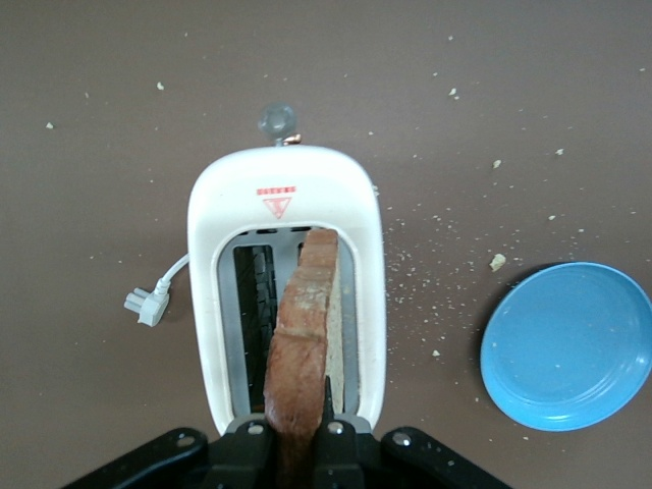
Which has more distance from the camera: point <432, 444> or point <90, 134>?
point <90, 134>
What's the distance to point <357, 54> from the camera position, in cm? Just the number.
38.3
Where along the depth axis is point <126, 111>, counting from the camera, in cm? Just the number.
38.1
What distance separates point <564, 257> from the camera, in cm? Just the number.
43.2
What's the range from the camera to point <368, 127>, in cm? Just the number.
39.7
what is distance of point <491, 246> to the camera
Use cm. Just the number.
42.6
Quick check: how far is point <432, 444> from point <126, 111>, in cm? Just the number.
40.1
